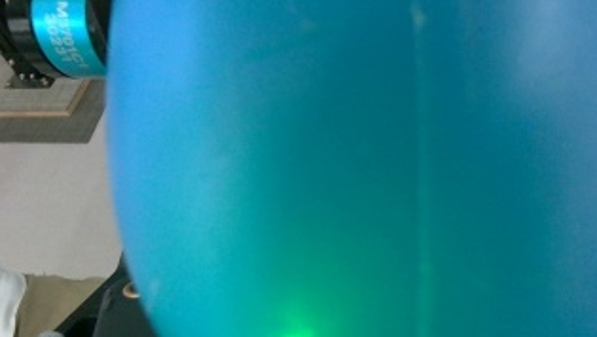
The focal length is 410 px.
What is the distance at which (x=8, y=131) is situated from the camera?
1.45 meters

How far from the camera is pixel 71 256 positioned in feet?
3.59

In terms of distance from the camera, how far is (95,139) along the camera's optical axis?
55.10 inches

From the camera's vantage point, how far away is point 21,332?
375 mm

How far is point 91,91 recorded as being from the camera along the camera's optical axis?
5.151 feet

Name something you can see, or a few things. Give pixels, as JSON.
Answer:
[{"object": "blue wall", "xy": [400, 178]}]

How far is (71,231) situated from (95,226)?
67mm

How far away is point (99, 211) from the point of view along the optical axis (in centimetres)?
119.6

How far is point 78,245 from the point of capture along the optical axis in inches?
44.03

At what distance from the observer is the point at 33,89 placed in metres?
1.58

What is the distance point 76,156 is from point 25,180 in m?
0.16

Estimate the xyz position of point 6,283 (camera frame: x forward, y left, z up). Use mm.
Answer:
(409, 290, -114)

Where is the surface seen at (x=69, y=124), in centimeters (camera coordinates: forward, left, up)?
(145.6, 79.8, 15.4)
